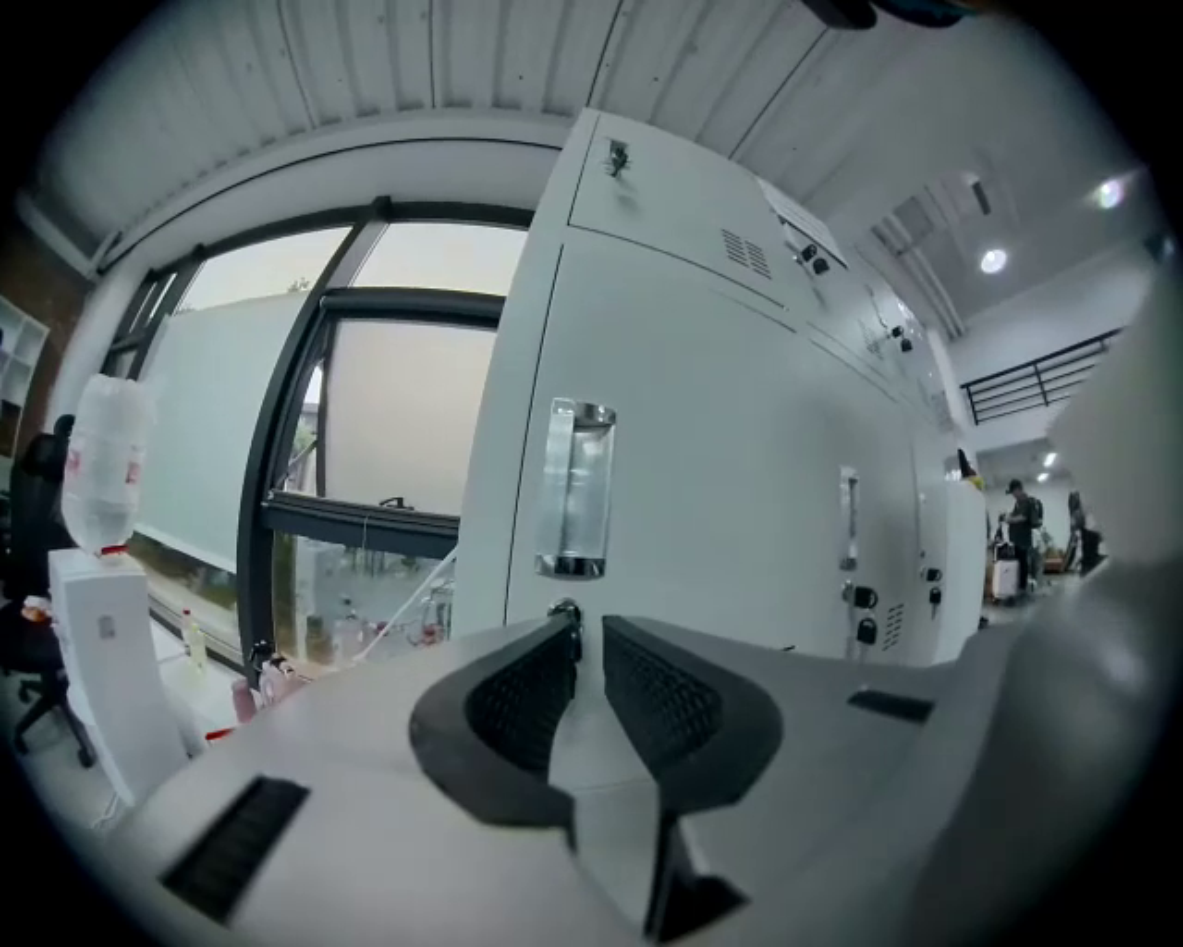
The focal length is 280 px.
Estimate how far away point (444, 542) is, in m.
0.804
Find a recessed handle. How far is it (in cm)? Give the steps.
Pixel: (577, 491)
Opposite edges: (568, 578), (580, 401)
Span in the image = sqrt((580 - 568)**2 + (578 - 401)**2) = 177 px
Real span ~ 11.0 cm
Distance = focal length * real span / span in the image = 280 * 11.0 / 177 = 17.4 cm
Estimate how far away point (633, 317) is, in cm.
19.8
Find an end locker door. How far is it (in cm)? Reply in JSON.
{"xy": [721, 442], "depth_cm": 19.9}
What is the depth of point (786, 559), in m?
0.201
